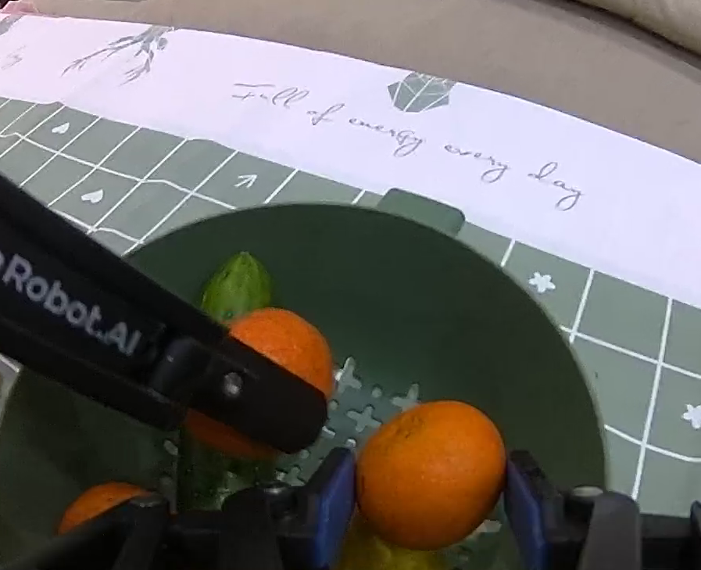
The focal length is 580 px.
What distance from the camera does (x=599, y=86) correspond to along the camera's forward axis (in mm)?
434

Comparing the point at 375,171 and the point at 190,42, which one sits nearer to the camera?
the point at 375,171

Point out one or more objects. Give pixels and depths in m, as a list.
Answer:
- smoother orange [431, 472]: 0.125 m
- sofa [518, 57]: 0.459 m

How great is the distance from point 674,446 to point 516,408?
96mm

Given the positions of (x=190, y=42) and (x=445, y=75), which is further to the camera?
(x=190, y=42)

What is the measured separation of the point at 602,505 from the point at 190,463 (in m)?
0.148

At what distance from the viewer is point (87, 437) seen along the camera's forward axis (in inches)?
7.98

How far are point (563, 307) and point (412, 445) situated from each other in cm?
18.6

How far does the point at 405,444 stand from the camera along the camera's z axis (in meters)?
0.131

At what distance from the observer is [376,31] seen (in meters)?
0.496

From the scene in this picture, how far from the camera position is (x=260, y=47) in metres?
0.487

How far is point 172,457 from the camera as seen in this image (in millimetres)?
239

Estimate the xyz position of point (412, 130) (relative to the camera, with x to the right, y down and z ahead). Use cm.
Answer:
(4.0, -10.6, 39.1)

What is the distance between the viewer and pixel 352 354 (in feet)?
0.849

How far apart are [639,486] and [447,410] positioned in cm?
14.0

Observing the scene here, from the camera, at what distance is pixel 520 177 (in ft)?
1.174

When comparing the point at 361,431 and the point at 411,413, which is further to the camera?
the point at 361,431

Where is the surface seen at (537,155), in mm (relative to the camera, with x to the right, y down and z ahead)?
(123, -88, 372)
